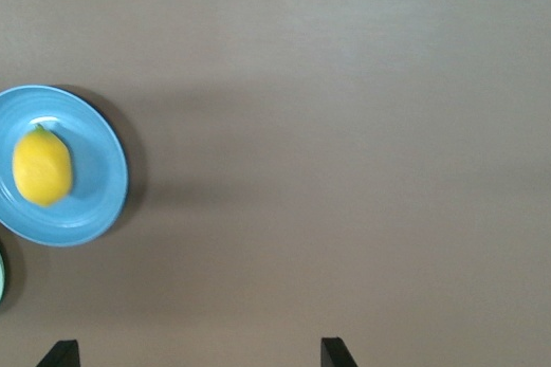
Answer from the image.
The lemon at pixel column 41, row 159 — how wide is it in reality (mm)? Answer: 78 mm
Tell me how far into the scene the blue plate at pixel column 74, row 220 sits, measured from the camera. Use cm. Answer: 52.4 cm
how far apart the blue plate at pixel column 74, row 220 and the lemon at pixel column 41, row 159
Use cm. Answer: 9.9 cm
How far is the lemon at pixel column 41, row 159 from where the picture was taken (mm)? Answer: 459 mm
